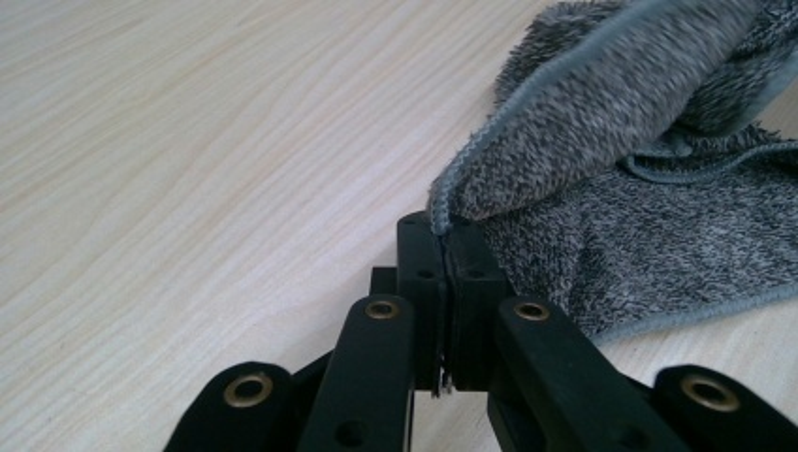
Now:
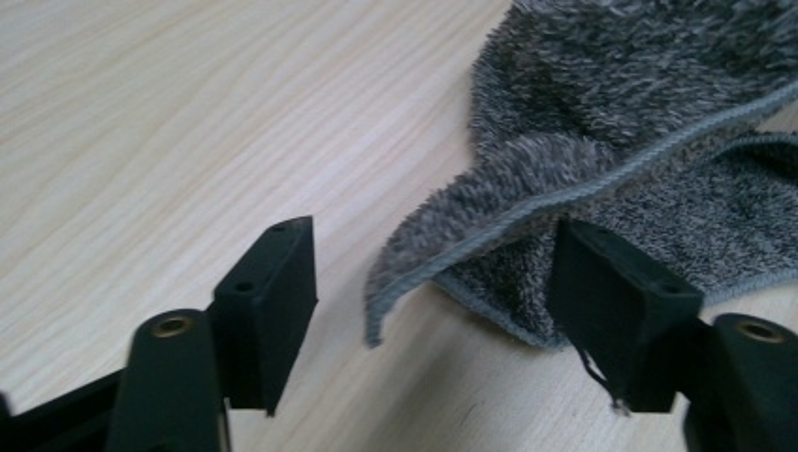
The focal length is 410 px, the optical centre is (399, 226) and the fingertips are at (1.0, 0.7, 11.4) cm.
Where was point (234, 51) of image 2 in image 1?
[272, 76]
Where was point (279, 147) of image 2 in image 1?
[312, 164]
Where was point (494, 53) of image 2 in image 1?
[516, 68]
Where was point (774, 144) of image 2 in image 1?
[796, 151]
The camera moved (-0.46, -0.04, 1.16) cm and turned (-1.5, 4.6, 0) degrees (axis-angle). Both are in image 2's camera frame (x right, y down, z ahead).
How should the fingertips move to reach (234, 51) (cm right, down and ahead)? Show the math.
In image 1: (272, 76)
Lens distortion: small
Corrected for the turn = (272, 76) rotated by (1.5, -4.6, 0) degrees = (233, 59)
Parallax in y = 59 - 51 = 8 px, too small to triangulate
Depth ~ 21.5 cm
Right of the camera = (x - centre x) * depth / focal length = (234 - 399) * 21.5 / 410 = -8.7 cm
Down from the camera = (y - centre y) * depth / focal length = (51 - 226) * 21.5 / 410 = -9.2 cm
Offset = (right, down, depth) - fingertips = (-8.7, -9.2, 21.5) - (1.0, 0.7, 11.4) = (-9.7, -9.9, 10.1) cm
Is that point where the fingertips would close? no
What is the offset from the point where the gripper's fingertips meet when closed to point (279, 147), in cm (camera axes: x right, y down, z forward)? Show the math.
In image 1: (312, 164)
Lens distortion: small
Corrected for the turn = (312, 164) rotated by (1.5, -4.6, 0) degrees = (276, 152)
Parallax in y = 152 - 147 = 5 px, too small to triangulate
Depth ~ 18.7 cm
Right of the camera = (x - centre x) * depth / focal length = (279 - 399) * 18.7 / 410 = -5.5 cm
Down from the camera = (y - centre y) * depth / focal length = (147 - 226) * 18.7 / 410 = -3.6 cm
Offset = (right, down, depth) - fingertips = (-5.5, -3.6, 18.7) - (1.0, 0.7, 11.4) = (-6.5, -4.3, 7.3) cm
Is that point where the fingertips would close? no
